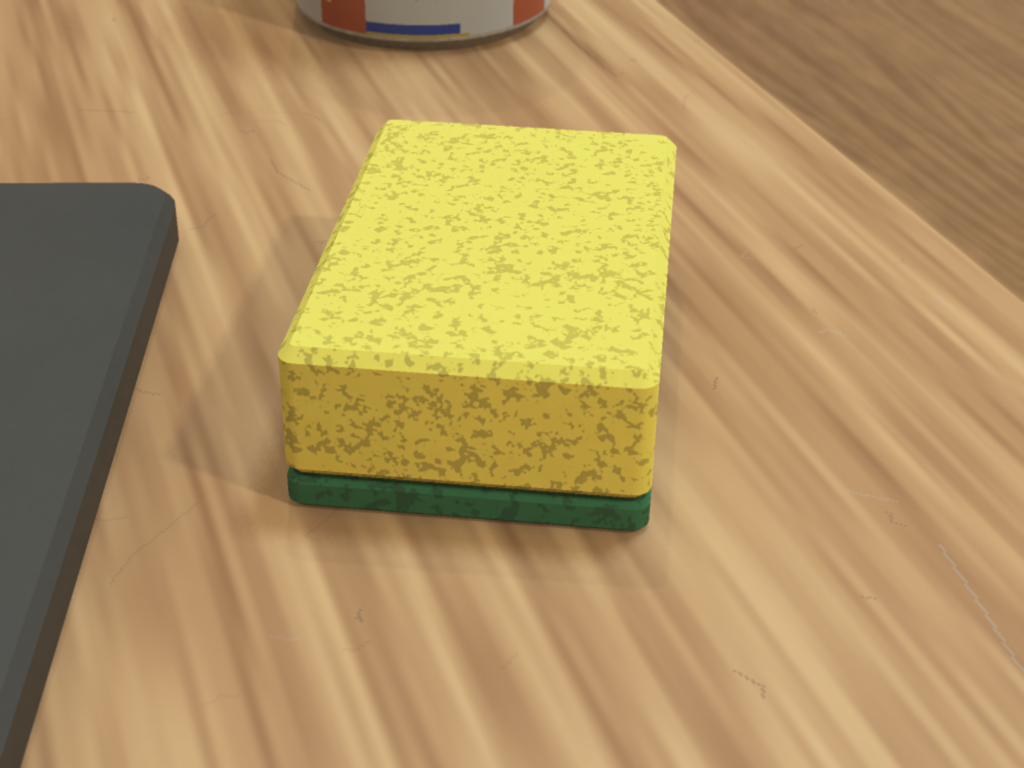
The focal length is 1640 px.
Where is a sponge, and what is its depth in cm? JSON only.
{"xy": [486, 329], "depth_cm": 26.2}
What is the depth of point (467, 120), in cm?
40.6
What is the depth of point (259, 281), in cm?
33.6
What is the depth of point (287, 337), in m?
0.261
